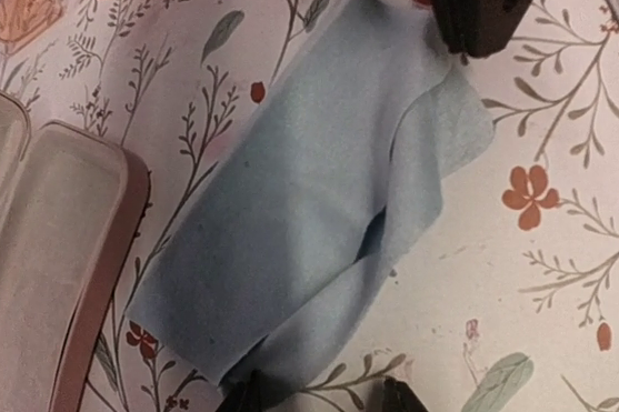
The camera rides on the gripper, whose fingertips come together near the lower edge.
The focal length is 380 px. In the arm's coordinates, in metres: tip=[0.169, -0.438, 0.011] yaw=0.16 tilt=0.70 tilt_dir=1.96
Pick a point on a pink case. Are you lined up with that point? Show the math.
Pink case: pixel (58, 196)
Where the gripper would land if it went straight down: (325, 392)
Offset right in the image ≈ -0.111 m
Offset up in the image ≈ 0.064 m
Image right, in the arm's axes = (cos(yaw), sin(yaw)) = (cos(0.16), sin(0.16)) = (0.987, 0.159)
Image up, in the arm's axes = (-sin(yaw), cos(yaw)) = (-0.159, 0.987)
Move = offset right × image right + offset up × image up = -0.111 × (0.987, 0.159) + 0.064 × (-0.159, 0.987) = (-0.120, 0.046) m
New position = tip + move = (0.169, -0.438) + (-0.120, 0.046) = (0.049, -0.392) m
Distance to move = √((-0.120)² + 0.046²) = 0.129 m
Lined up (within 0.02 m)? 0.129 ≥ 0.02, so no
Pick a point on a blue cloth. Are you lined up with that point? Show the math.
Blue cloth: pixel (272, 270)
Where the gripper would land if it went straight down: (325, 392)
Offset right in the image ≈ -0.014 m
Offset up in the image ≈ 0.036 m
Image right, in the arm's axes = (cos(yaw), sin(yaw)) = (cos(0.16), sin(0.16)) = (0.987, 0.159)
Image up, in the arm's axes = (-sin(yaw), cos(yaw)) = (-0.159, 0.987)
Move = offset right × image right + offset up × image up = -0.014 × (0.987, 0.159) + 0.036 × (-0.159, 0.987) = (-0.020, 0.033) m
New position = tip + move = (0.169, -0.438) + (-0.020, 0.033) = (0.149, -0.405) m
Distance to move = √((-0.020)² + 0.033²) = 0.039 m
Lined up (within 0.02 m)? 0.039 ≥ 0.02, so no
